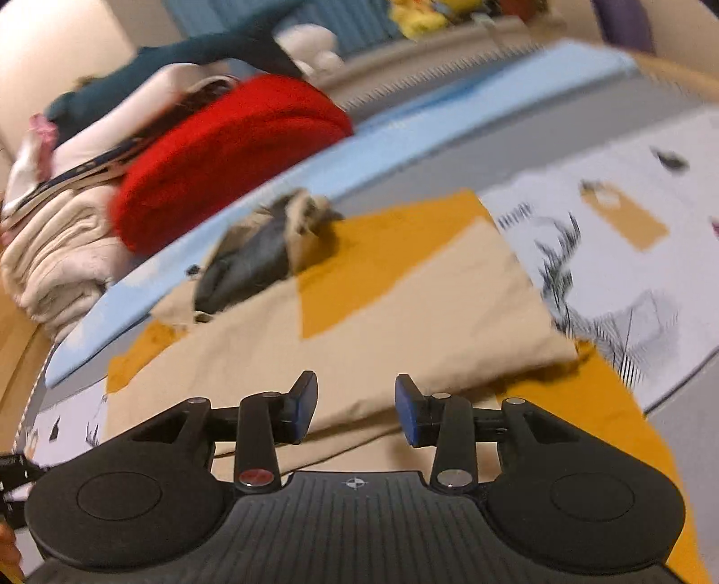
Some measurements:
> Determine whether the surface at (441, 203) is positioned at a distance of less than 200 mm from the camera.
Nope
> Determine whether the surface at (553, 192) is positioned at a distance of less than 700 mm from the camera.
Yep
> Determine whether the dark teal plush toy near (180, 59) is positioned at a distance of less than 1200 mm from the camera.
Yep
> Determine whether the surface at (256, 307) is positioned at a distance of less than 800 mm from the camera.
Yep
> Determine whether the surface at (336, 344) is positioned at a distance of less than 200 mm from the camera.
Nope
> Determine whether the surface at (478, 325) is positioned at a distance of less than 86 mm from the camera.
Nope
